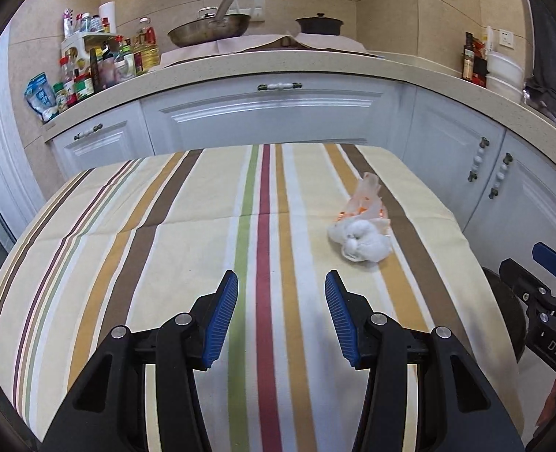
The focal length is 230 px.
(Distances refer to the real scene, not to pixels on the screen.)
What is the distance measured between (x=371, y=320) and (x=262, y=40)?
686mm

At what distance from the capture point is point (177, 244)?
0.216 meters

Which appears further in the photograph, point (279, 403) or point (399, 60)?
point (399, 60)

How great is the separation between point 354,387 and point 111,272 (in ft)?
0.804

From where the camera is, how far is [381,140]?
69.0cm

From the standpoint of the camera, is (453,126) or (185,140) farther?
(185,140)

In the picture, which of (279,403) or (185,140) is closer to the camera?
(279,403)

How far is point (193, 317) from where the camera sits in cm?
7.7

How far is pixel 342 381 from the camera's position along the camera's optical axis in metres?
0.118

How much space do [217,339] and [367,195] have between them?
0.174 m

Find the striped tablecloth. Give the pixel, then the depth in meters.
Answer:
(135, 240), 0.221 meters

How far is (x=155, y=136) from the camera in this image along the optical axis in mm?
551

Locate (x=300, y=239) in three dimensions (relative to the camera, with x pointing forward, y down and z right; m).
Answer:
(0.215, 0.013, 0.022)

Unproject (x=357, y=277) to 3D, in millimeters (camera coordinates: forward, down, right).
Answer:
(179, 44, 67)

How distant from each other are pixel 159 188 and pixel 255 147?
7.21 inches

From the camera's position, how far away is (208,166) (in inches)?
13.41

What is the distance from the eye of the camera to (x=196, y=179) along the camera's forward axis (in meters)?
0.312

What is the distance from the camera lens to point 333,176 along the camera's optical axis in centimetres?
30.1
